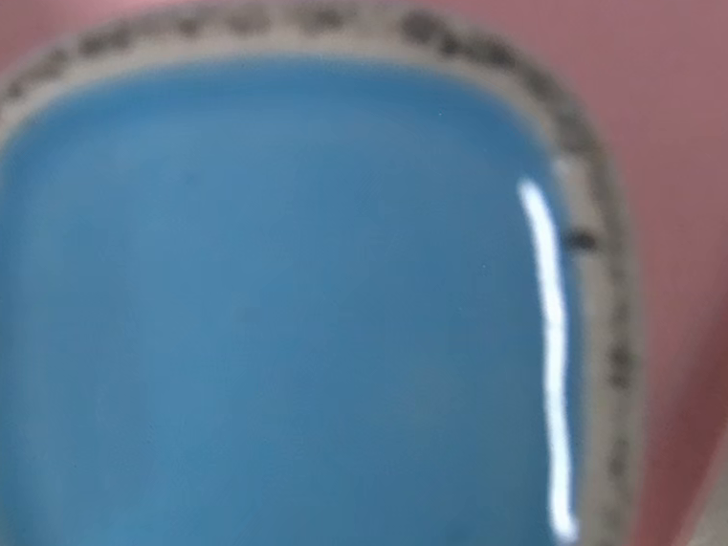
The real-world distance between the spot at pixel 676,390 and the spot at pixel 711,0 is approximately 81 mm.
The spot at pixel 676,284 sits 155 mm from the camera.
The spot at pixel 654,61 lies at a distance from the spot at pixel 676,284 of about 46 mm.
